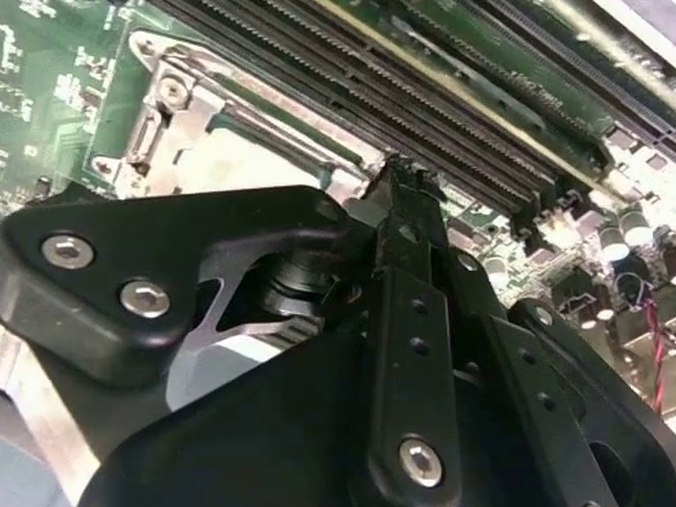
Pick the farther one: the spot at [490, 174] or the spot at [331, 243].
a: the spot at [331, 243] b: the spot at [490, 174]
b: the spot at [490, 174]
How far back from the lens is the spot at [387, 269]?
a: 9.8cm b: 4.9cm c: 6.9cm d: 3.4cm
a: 9.8cm
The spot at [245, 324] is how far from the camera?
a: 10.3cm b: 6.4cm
a: 10.3cm
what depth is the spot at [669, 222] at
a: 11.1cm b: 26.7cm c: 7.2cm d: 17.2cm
d: 17.2cm
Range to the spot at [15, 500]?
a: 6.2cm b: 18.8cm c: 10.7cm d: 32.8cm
b: 18.8cm
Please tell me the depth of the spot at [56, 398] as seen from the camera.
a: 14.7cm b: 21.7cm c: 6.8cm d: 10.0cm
c: 6.8cm
